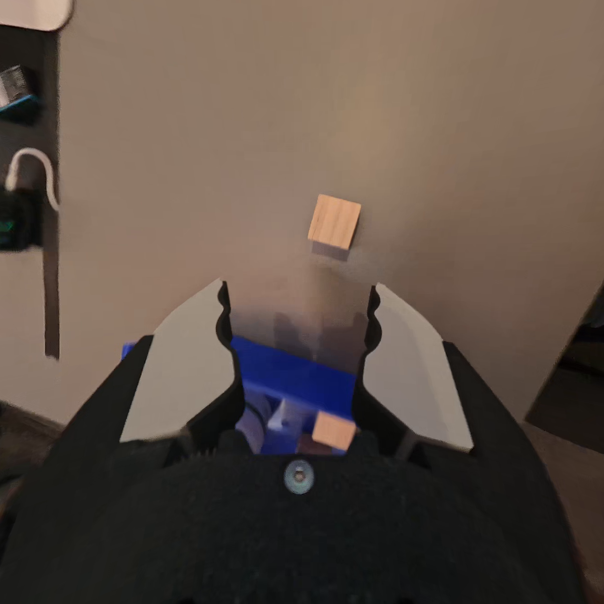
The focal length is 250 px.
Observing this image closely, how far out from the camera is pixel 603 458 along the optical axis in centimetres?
98.7

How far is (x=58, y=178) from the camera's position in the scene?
0.302 metres

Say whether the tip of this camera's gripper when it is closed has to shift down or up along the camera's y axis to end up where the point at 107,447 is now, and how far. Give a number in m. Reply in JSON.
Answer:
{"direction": "down", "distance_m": 0.042}

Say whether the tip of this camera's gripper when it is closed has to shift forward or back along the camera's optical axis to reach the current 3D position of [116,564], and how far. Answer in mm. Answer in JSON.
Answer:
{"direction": "back", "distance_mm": 105}

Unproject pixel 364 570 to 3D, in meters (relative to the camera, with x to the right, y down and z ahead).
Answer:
(0.009, 0.041, 0.039)

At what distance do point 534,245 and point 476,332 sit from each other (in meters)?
0.093

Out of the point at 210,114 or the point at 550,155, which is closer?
the point at 550,155

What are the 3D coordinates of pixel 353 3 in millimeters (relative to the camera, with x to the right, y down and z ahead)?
(44, -253, 214)

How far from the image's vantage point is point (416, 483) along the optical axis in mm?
49

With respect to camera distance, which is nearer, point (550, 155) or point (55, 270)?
point (550, 155)

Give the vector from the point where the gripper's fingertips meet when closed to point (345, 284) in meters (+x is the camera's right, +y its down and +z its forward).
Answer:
(0.048, -0.009, 0.126)

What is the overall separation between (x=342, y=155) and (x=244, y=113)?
0.348ft

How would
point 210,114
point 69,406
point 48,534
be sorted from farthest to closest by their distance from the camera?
point 69,406 → point 210,114 → point 48,534

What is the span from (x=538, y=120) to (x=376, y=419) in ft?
0.950

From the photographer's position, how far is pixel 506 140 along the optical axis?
0.217 m

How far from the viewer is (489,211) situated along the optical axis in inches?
9.09

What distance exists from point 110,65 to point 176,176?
0.408ft

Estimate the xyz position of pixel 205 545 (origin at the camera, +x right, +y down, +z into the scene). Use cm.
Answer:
(-1.5, 3.9, 4.1)

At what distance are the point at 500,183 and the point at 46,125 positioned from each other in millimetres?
483

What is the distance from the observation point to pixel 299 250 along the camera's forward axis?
10.63 inches

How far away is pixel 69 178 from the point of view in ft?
0.982

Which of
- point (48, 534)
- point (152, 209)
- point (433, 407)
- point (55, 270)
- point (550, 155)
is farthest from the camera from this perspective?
point (55, 270)

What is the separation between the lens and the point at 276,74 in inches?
9.32

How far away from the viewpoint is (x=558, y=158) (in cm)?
21.3

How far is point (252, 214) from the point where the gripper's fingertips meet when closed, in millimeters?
161

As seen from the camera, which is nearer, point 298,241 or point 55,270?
point 298,241
